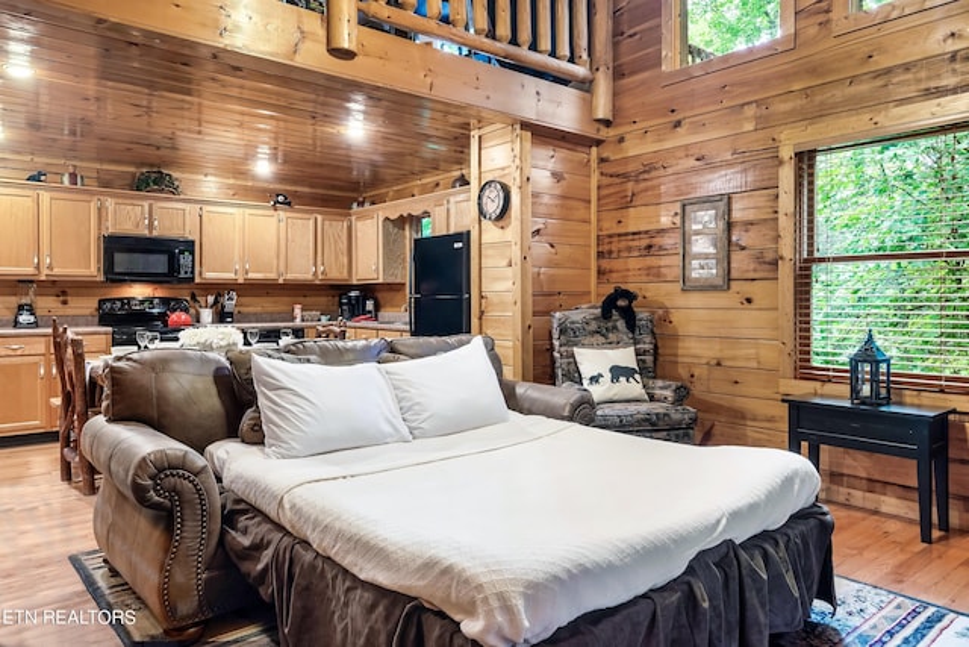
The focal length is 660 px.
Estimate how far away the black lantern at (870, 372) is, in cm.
340.2
